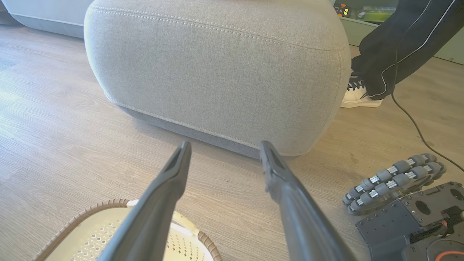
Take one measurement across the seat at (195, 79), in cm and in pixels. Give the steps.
Actual size ≈ 54.4 cm
Edges: (96, 79), (348, 79)
Size in the image = 348 - 96 = 252 px
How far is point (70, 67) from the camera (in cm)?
77.7
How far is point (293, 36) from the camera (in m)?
0.274
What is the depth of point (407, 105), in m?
0.831
